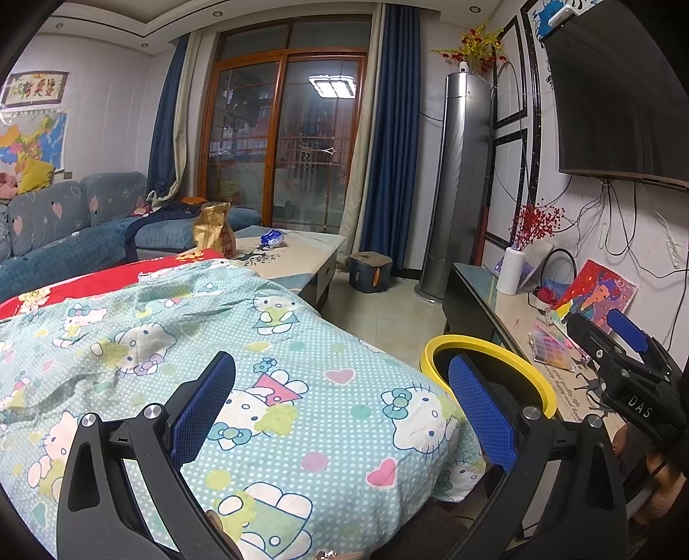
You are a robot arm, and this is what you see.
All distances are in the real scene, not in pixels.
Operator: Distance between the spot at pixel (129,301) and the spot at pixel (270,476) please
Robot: Best guess: 37.8 cm.
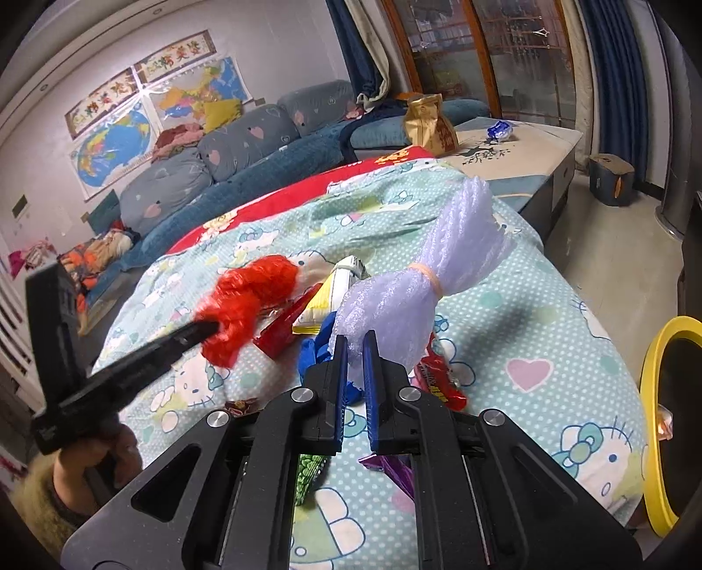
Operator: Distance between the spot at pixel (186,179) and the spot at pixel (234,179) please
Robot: Best guess: 55.6 cm.
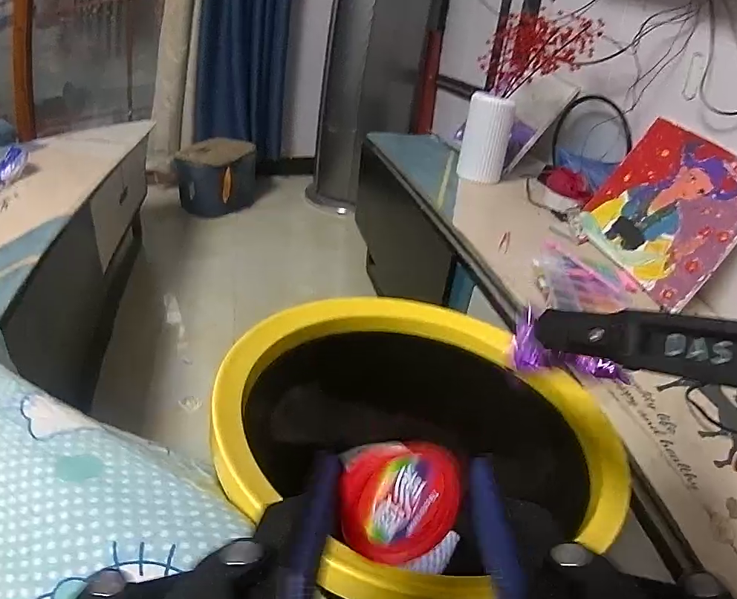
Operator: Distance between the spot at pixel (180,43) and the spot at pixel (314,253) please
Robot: Best guess: 107.7 cm.
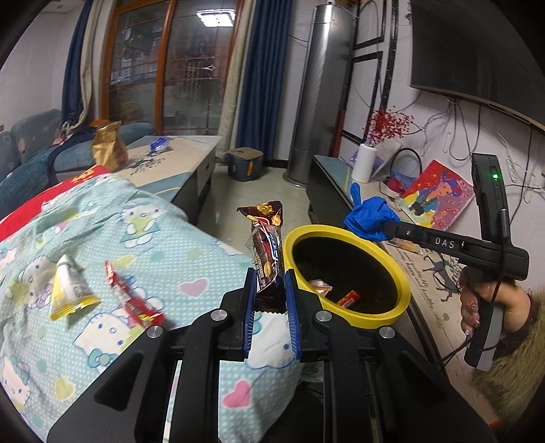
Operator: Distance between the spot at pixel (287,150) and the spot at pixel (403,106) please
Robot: Best guess: 138.4 cm.
